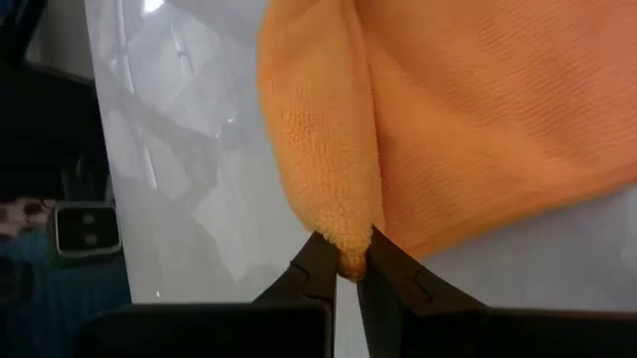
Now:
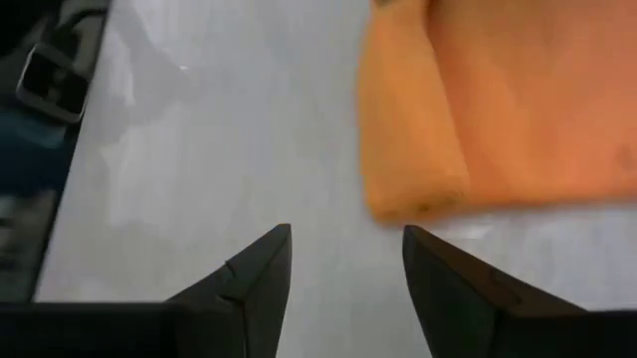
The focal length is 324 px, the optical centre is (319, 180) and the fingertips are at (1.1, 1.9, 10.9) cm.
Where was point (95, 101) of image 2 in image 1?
[126, 217]
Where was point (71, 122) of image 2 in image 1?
[115, 254]
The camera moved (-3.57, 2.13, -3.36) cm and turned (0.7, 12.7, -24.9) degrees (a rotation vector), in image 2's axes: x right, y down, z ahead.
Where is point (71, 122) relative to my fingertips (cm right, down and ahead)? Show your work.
Same point in image 1: (115, 254)
Lens distortion: small
Without the rotation = (115, 254) rotated by (-0.7, -12.7, 24.9) degrees = (-19, 144)
Shift in x = -19 − 71 = -90 px
Pixels from centre = -19 − 319 = -338 px
Depth = (focal length × move right − pixels from centre × move ahead) ÷ shift = (324 × (-3.57) − (-338) × (-3.36)) ÷ (-90) = (-1156.68 − 1135.68) ÷ (-90) = -2292.36 ÷ (-90) = 25.5 cm
Right of the camera ≈ -19.8 cm
Down from the camera ≈ -4.6 cm
From the fingertips = (right, down, depth) − fingertips = (-19.8, -4.6, 25.5) − (1.1, 1.9, 10.9) = (-20.9, -6.5, 14.6) cm
Between the fingers? no
